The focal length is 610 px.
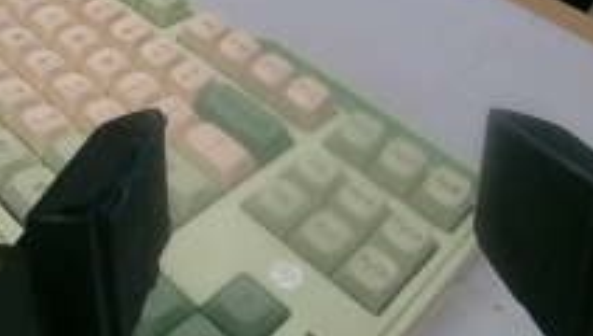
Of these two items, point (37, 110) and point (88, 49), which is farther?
point (88, 49)

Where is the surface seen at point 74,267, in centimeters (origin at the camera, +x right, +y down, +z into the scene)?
(-2.6, 1.2, 7.2)

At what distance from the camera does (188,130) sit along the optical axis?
0.224 metres

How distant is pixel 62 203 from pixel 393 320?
137mm

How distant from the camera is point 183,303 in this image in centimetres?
17.3

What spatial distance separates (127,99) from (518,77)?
0.799 ft

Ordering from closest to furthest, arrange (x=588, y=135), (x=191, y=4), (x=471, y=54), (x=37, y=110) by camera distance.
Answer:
(x=37, y=110) → (x=191, y=4) → (x=588, y=135) → (x=471, y=54)

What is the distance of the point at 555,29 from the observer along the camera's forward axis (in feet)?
1.394

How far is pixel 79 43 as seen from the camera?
0.791 feet

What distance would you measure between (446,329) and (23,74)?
18.5 cm

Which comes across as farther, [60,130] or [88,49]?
[88,49]

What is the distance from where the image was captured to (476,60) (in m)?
0.368

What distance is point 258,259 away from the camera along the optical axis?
7.66 inches

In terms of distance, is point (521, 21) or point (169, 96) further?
point (521, 21)

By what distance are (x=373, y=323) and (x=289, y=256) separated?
0.109ft

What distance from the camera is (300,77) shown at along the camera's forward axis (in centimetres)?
25.0

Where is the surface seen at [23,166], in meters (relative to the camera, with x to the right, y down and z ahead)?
(-0.089, 0.000, 0.195)

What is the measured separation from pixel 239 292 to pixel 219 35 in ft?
0.401

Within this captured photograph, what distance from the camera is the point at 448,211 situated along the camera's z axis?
214 mm

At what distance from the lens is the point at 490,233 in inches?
4.11

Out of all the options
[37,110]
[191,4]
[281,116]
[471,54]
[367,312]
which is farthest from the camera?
[471,54]

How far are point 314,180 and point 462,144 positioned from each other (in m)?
0.123

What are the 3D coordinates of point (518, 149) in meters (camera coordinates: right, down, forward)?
(0.034, -0.003, 0.094)
